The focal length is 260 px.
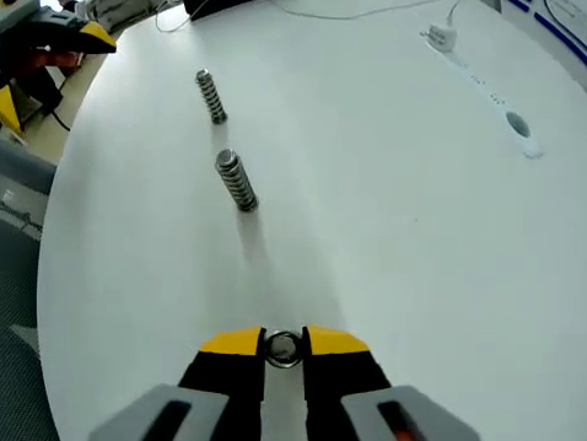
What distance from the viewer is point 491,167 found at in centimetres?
19.0

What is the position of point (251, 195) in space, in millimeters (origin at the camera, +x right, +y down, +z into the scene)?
(-29, -17, 174)

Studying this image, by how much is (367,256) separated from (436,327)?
71 mm

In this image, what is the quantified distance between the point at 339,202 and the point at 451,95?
20.3cm

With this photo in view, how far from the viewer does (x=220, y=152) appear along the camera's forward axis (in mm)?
141

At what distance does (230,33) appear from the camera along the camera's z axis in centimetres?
32.7

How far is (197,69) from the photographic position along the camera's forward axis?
0.284 metres

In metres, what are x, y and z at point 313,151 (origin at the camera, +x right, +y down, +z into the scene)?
(0.017, -0.057, 0.208)

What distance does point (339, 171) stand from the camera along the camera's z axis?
0.199 meters

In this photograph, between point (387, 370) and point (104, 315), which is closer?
point (387, 370)

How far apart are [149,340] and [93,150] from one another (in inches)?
9.46

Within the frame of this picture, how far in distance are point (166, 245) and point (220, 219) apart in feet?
0.159

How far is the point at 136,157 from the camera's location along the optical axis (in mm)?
224

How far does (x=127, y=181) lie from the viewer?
21.3 centimetres

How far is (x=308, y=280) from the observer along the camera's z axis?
166mm

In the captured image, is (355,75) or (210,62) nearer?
(355,75)

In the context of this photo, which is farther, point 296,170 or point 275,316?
point 296,170
